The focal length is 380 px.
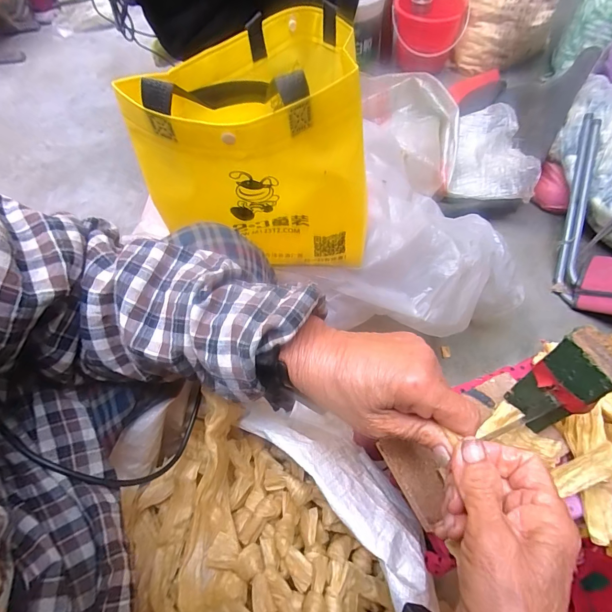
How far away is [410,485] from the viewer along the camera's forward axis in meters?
0.30

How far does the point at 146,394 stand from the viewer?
1.136 feet

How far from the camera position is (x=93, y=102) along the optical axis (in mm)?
1257

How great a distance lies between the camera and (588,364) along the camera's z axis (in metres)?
0.23

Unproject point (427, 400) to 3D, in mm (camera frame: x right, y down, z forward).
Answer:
(72, 55, 220)

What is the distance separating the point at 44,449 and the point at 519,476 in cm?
34.4

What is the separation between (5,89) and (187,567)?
165.9cm

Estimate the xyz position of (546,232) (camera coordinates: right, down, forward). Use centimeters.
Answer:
(57.5, -17.6, 87.1)

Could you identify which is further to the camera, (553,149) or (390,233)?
(553,149)

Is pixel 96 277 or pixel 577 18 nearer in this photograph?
pixel 96 277

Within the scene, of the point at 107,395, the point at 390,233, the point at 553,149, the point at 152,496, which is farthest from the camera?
the point at 553,149

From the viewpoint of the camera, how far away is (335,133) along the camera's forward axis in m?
0.34

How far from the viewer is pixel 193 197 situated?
38.5 cm

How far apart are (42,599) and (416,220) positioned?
1.735 feet

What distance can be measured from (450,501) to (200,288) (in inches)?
8.07

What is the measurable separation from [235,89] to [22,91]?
1384mm

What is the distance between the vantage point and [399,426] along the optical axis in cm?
23.8

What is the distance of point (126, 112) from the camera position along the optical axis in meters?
0.32

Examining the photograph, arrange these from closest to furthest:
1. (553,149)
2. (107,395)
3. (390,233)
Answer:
(107,395) < (390,233) < (553,149)

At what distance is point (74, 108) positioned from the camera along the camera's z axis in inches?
48.90

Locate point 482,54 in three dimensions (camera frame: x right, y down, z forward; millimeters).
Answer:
(569, -806, 1163)

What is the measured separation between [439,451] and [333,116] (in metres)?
0.28
